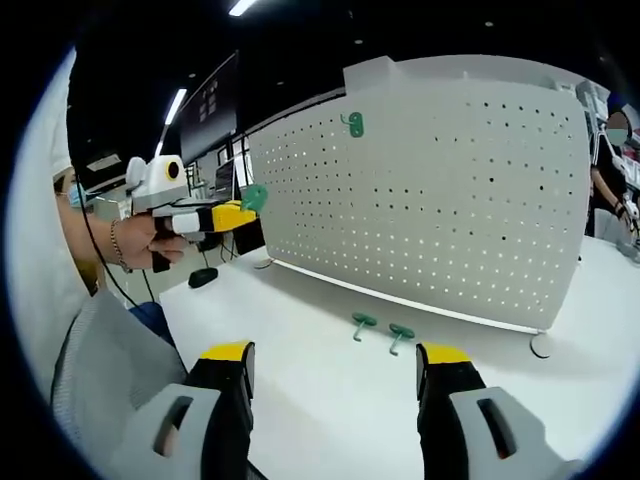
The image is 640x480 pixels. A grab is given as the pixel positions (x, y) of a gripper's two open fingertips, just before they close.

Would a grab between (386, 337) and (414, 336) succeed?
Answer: No

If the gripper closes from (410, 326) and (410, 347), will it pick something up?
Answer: Yes

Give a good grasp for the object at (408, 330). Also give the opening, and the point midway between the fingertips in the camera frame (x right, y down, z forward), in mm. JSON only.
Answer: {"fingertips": [[381, 349], [412, 323]], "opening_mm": 76, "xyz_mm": [102, 139, 293]}

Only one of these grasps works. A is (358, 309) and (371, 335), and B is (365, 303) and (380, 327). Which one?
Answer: A

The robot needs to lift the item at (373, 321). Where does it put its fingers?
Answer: [[341, 319], [387, 324]]

